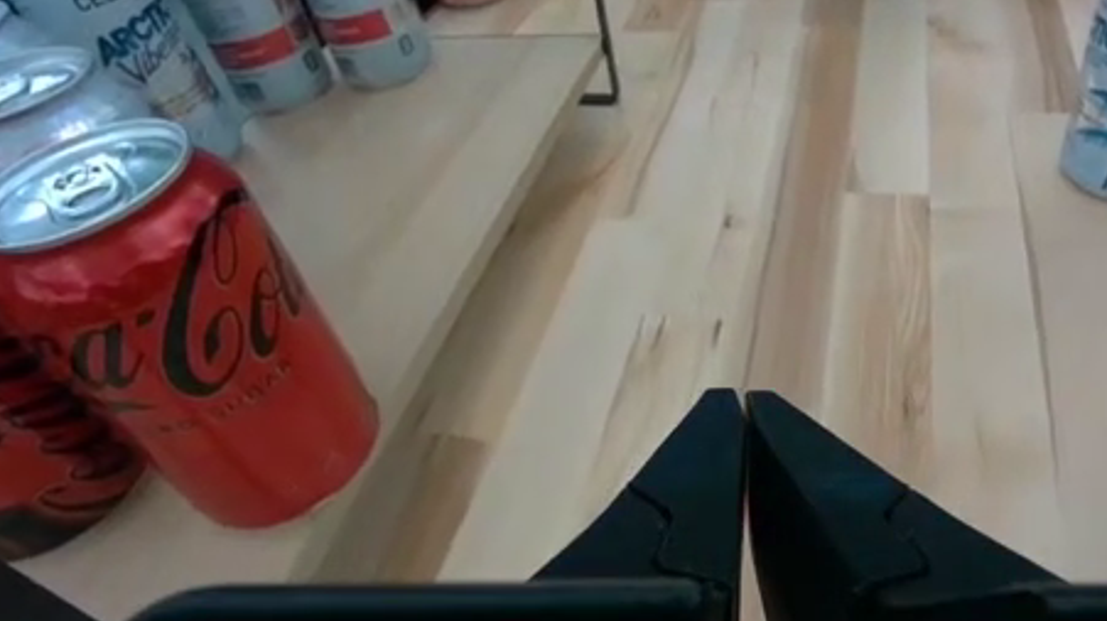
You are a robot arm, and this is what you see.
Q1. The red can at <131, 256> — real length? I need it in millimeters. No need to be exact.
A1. 124

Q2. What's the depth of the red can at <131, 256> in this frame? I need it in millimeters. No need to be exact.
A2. 187

